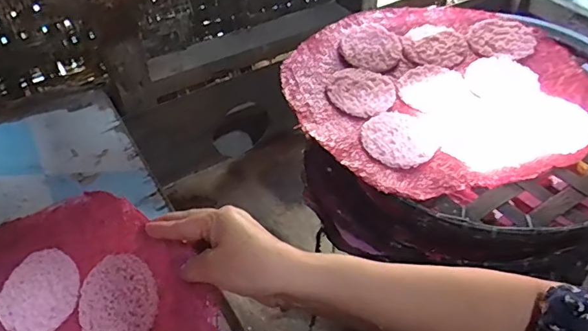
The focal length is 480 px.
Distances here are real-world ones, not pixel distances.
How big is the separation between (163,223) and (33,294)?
0.488 feet

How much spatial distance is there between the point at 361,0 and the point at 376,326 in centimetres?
78.8

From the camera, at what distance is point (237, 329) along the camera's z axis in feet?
1.486

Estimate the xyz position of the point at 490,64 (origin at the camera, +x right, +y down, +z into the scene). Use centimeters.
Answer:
(24.0, -12.3, 59.4)

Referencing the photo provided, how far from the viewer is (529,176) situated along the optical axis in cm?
47.4

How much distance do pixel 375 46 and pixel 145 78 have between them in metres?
0.404

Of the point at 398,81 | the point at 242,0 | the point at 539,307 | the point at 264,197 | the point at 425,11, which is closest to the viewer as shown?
the point at 539,307

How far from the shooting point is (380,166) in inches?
18.82

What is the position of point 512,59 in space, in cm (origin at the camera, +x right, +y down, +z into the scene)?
(26.6, -12.9, 59.3)

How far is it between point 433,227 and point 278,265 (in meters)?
0.175

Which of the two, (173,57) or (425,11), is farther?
(173,57)

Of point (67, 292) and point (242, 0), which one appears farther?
point (242, 0)

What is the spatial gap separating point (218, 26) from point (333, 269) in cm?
75.1

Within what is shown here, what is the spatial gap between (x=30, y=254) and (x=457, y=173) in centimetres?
42.3

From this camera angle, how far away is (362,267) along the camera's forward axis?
35.7 cm

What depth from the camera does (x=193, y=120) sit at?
84.0 cm

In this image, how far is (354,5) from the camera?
3.303 ft

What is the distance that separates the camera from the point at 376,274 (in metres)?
0.354

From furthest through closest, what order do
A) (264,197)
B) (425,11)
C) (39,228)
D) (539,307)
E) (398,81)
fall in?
1. (264,197)
2. (425,11)
3. (398,81)
4. (39,228)
5. (539,307)

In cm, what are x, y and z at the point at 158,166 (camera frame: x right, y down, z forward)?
(-24.5, 0.1, 86.7)

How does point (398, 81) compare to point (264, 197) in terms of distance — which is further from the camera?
point (264, 197)

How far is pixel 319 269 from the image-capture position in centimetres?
35.4

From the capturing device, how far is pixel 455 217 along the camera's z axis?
0.438 meters
